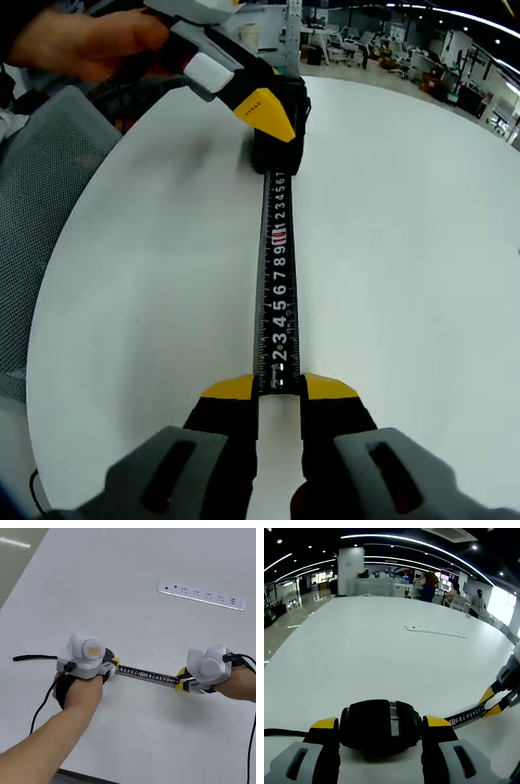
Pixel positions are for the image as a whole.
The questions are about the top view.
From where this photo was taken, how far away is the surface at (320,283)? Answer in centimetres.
15.0 centimetres
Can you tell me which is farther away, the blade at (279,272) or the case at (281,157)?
the case
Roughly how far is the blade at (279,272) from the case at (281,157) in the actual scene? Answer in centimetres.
10.6 centimetres
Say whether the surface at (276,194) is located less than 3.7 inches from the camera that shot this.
nope
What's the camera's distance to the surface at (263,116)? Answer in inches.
5.5 inches
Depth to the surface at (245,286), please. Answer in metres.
0.153 metres
